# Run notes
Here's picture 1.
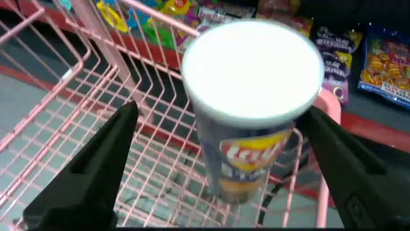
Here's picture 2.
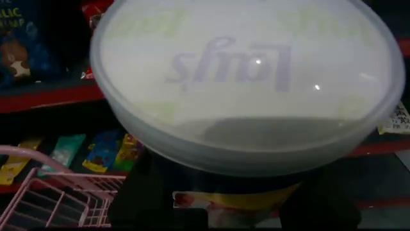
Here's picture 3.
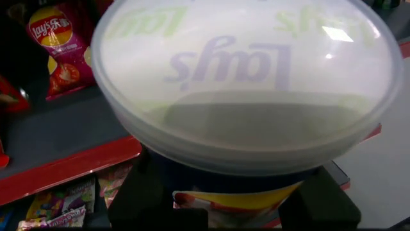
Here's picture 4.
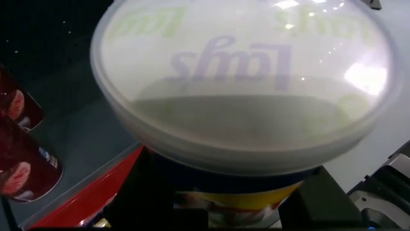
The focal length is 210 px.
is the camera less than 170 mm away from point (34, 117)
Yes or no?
No
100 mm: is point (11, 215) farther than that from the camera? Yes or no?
Yes
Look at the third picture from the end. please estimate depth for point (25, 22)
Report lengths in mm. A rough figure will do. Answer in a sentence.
Its depth is about 542 mm.
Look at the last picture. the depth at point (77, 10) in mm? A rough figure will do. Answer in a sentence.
I'd say 414 mm.
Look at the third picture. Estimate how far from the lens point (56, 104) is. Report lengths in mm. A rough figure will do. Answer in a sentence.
The camera is 429 mm from point (56, 104).
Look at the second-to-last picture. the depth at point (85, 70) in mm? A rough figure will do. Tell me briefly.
Around 428 mm.
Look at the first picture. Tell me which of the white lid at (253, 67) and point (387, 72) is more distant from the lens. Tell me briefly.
Point (387, 72).
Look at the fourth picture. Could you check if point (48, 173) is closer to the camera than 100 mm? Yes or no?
No
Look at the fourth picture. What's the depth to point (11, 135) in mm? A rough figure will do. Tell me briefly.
206 mm or so.
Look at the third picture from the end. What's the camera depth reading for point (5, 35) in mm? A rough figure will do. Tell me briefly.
540 mm or so.
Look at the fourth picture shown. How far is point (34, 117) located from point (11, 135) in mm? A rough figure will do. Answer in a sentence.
It's about 152 mm.
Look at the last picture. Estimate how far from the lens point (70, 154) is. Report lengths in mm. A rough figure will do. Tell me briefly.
300 mm from the camera.
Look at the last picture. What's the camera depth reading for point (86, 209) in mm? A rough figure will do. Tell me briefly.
Depth: 258 mm.
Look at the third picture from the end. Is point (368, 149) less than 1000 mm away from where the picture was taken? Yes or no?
Yes
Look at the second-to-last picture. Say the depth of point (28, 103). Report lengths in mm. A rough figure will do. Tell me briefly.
Around 437 mm.
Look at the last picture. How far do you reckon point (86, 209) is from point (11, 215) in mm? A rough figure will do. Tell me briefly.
Looks like 84 mm.
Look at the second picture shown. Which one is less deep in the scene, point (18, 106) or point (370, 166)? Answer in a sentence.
Point (18, 106) is the nearer one.
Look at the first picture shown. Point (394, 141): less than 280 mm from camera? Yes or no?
No
